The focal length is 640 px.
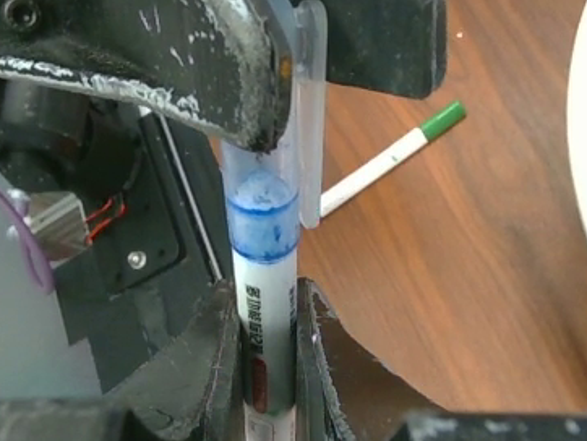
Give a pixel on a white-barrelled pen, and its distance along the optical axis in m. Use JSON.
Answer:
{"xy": [268, 375], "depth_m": 0.128}

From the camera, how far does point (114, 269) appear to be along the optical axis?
47.8 centimetres

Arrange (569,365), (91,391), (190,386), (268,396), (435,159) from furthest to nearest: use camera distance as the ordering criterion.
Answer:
(91,391), (435,159), (569,365), (268,396), (190,386)

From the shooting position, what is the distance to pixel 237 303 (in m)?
0.121

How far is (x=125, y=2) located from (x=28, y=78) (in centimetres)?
2.9

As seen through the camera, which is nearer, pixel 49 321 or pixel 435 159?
pixel 435 159

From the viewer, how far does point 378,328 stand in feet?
1.319

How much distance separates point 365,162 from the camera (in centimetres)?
43.4

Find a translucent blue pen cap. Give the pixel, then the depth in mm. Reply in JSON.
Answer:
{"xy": [261, 213], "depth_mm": 104}

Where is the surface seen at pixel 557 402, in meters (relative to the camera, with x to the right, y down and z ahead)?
(0.145, 0.100, 0.353)

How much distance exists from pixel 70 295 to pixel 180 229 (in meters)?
0.106

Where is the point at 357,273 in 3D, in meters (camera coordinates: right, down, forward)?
(0.041, 0.034, 0.416)

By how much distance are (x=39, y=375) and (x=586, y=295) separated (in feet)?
1.277

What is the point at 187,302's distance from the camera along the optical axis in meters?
0.455

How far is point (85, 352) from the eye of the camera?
47.5 centimetres

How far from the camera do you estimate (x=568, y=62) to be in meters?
0.398

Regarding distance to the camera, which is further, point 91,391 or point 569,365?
point 91,391

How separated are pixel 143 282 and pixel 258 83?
1.384 ft

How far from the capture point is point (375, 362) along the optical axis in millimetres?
97
